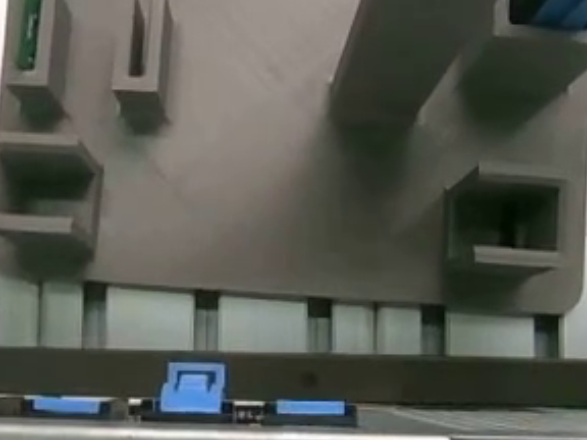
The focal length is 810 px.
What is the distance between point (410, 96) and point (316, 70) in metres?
0.039

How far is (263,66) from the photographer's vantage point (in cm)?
29.6

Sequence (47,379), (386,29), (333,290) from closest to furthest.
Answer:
(386,29)
(47,379)
(333,290)

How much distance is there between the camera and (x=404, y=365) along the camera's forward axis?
266 millimetres

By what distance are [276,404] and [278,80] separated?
0.582ft

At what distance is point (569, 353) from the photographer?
0.944 feet

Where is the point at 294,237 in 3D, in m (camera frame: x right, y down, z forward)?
(0.000, 0.007, 0.286)

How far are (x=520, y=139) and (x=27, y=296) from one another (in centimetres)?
18.4

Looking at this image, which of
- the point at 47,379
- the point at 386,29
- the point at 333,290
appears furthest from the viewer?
the point at 333,290

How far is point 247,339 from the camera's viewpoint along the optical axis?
11.05 inches

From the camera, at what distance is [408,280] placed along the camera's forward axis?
11.31 inches

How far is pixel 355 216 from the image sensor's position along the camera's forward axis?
289mm

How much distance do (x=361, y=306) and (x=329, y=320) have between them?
0.013 m

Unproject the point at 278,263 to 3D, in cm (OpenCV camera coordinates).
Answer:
(-0.6, 1.6, 28.4)

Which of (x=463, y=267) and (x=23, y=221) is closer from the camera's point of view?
(x=23, y=221)

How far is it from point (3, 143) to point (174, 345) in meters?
0.089

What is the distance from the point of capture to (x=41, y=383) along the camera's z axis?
25.8 cm

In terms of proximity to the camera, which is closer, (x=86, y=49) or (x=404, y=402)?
(x=404, y=402)

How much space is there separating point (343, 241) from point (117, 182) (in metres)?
0.082

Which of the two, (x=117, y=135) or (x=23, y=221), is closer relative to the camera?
(x=23, y=221)

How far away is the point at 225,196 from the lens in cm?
28.6

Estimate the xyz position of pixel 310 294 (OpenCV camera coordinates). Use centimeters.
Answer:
(0.6, 2.6, 28.4)

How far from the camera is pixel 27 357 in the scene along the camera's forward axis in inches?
10.25
